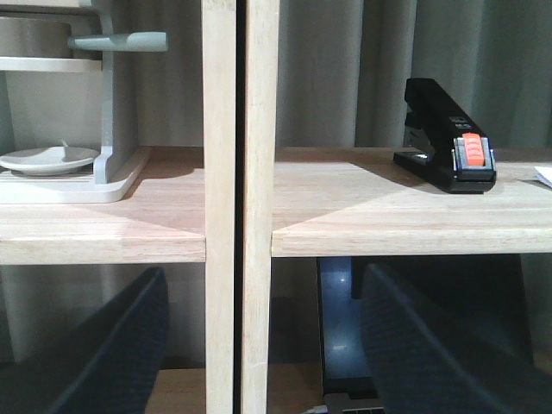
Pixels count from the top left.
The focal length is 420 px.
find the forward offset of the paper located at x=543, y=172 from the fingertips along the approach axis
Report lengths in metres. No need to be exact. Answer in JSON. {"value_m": 0.30}
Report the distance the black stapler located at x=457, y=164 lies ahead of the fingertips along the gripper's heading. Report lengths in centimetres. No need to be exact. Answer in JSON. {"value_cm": 24}
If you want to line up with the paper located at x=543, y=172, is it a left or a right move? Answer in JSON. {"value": "right"}
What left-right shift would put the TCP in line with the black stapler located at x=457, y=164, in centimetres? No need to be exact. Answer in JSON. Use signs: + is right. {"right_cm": 17}
